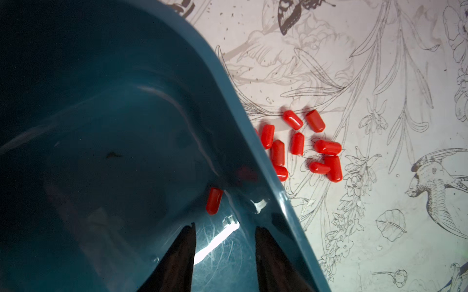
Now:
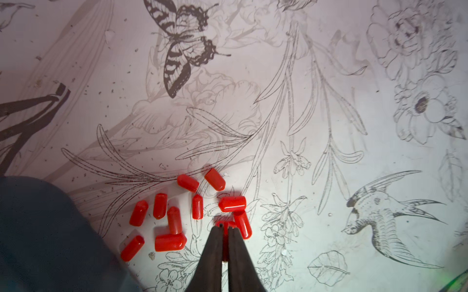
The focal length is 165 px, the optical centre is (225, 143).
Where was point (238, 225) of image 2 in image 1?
[331, 169]
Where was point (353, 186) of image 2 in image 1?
[417, 153]
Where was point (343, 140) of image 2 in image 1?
[414, 109]
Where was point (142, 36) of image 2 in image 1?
out of view
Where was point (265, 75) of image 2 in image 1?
[360, 32]
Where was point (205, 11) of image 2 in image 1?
out of view
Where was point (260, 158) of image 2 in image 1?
[349, 110]
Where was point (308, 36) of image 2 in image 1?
[398, 4]
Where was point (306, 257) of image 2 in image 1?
[374, 212]
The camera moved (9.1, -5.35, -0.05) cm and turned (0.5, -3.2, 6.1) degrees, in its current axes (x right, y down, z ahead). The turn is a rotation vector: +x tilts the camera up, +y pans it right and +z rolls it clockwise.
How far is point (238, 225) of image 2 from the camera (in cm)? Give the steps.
In image 1: (331, 169)
Lens distortion: small, but non-square pixels can throw off triangulation
Estimated depth: about 14.0 cm
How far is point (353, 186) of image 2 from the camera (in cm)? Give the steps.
In image 1: (417, 153)
Lens distortion: small
Corrected for the turn = (417, 153) rotated by (-0.5, 3.2, -6.1) degrees = (440, 133)
Shift in x = 440 - 353 = 87 px
Pixels from centre = 440 - 225 = 215 px
Depth = (focal length * move right - pixels from centre * move ahead) / shift = (165 * 9.1 - 215 * (-0.05)) / 87 = (1501.5 - (-10.75)) / 87 = 1512.25 / 87 = 17.4 cm
